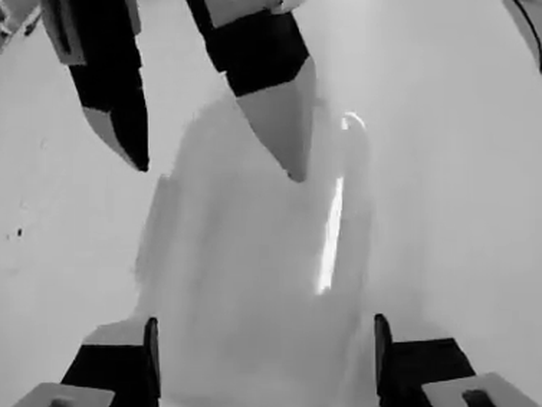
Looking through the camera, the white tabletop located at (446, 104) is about 224 millimeters away.
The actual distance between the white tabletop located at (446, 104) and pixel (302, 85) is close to 200 millimeters.
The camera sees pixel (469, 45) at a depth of 238 millimeters.
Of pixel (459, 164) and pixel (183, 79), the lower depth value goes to pixel (459, 164).
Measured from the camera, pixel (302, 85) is 92 millimeters away.
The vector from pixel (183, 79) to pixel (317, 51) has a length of 143 millimeters.
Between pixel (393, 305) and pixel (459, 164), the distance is 119 millimeters.
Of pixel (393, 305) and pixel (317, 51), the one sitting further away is pixel (317, 51).
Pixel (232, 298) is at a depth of 211 millimeters.
